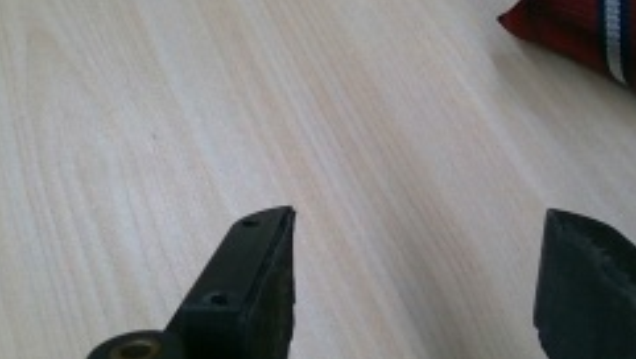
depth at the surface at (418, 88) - 17.4 centimetres.
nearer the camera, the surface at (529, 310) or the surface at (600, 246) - The surface at (600, 246).
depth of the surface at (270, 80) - 18.6 centimetres.
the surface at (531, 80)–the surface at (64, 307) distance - 15.7 centimetres.
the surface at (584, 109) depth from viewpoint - 16.1 centimetres.
